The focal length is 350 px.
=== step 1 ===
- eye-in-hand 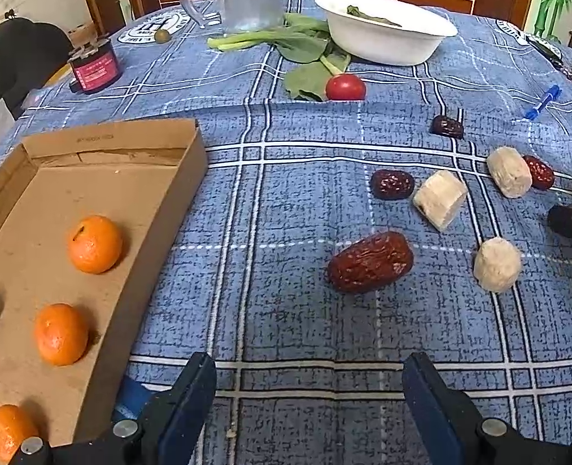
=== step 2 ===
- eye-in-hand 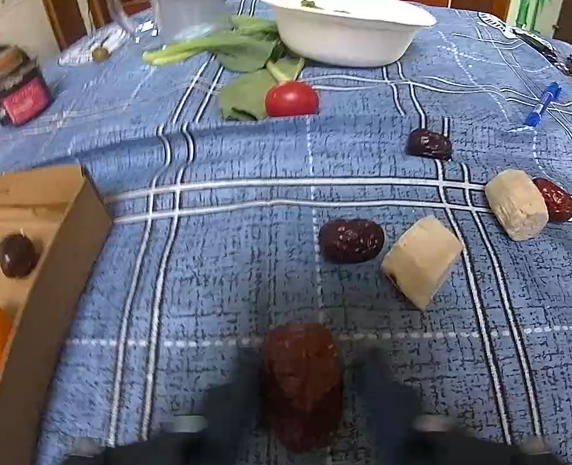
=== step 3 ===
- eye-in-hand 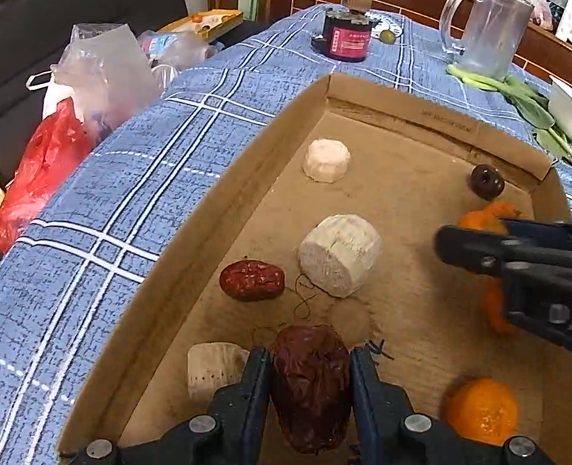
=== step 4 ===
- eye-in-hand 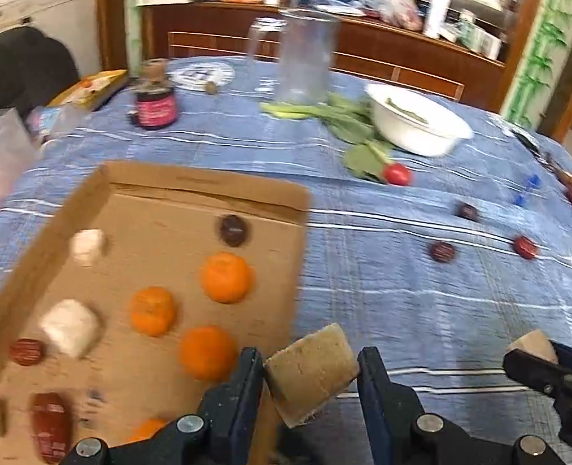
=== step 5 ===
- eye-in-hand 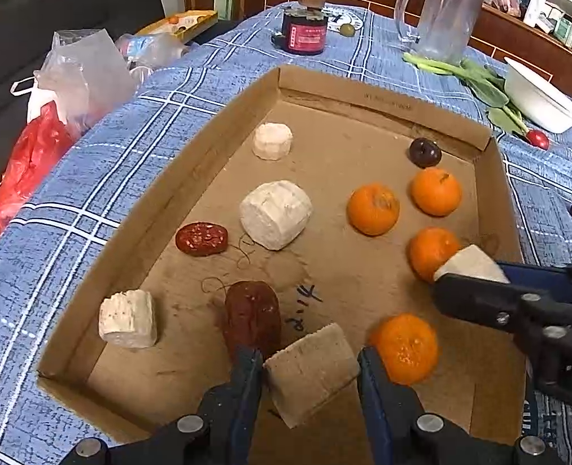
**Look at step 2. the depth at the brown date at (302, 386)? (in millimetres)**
The estimated depth of the brown date at (302, 386) from the camera is 99 mm.

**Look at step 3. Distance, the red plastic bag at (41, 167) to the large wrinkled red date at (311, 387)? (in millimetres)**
The large wrinkled red date at (311, 387) lies at a distance from the red plastic bag at (41, 167) of about 576 mm.

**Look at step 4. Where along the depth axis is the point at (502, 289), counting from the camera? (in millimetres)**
The estimated depth of the point at (502, 289) from the camera is 276 mm.

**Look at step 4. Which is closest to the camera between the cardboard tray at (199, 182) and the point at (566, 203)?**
Looking at the cardboard tray at (199, 182) and the point at (566, 203), the camera sits closer to the cardboard tray at (199, 182).

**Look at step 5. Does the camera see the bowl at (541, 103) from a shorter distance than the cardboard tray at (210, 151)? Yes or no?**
No

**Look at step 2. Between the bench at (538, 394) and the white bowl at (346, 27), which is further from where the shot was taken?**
Comparing the white bowl at (346, 27) with the bench at (538, 394), the object at greater depth is the white bowl.

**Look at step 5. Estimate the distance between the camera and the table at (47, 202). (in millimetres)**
The table at (47, 202) has a depth from the camera of 203 mm.

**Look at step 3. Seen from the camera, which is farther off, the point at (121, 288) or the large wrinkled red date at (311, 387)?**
Of the point at (121, 288) and the large wrinkled red date at (311, 387), the one with the larger depth is the point at (121, 288).

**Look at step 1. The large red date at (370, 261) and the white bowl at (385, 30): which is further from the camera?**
Looking at the large red date at (370, 261) and the white bowl at (385, 30), the one further back is the white bowl.

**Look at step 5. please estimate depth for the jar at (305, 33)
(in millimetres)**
The jar at (305, 33) appears at a camera distance of 383 mm.

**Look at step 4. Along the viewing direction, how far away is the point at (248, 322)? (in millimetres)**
The camera sees the point at (248, 322) at a depth of 231 mm.

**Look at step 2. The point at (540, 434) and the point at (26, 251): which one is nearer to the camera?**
Comparing how far the point at (540, 434) and the point at (26, 251) are from the camera, the nearer is the point at (540, 434).

